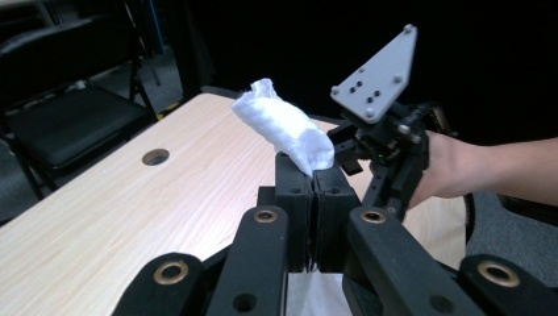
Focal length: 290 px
* **object length the white wet wipe (m):** 0.042
* **the grey round tray_width (m):** No grey round tray in view.
